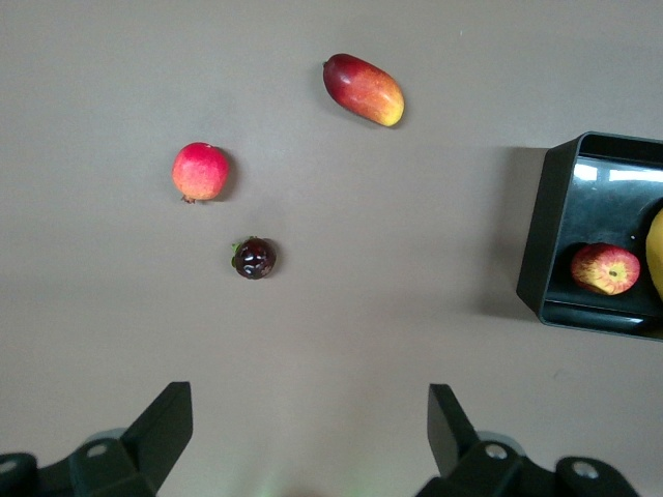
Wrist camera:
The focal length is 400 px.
If the frame were rotated by one half-turn, where would the pinkish-red round fruit located at (199, 173) sit relative to the oblong red-and-yellow fruit located at (359, 87), left or right?
right

Which direction, as seen by the camera, would carry the pinkish-red round fruit located at (199, 173) away from the oblong red-and-yellow fruit located at (359, 87) rather than toward it: left or right?
left

